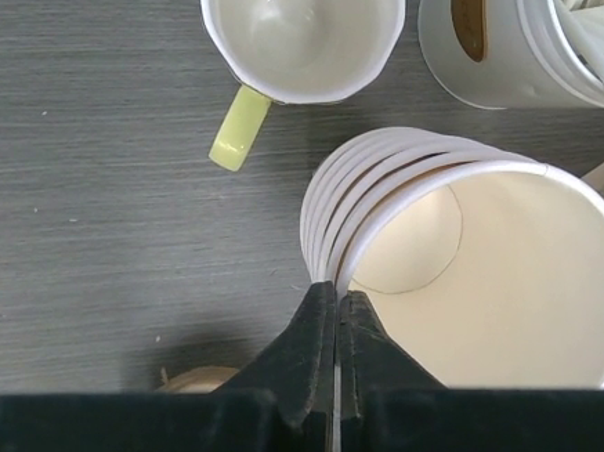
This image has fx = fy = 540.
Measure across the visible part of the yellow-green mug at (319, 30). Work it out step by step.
Physical size ≈ 7.7 cm
Edge pixels: (212, 38), (402, 25)
Size in the image = √((402 − 212)² + (38 − 25)²) = 190 px
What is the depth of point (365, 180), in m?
0.17
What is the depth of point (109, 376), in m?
0.35
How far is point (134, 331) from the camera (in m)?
0.35
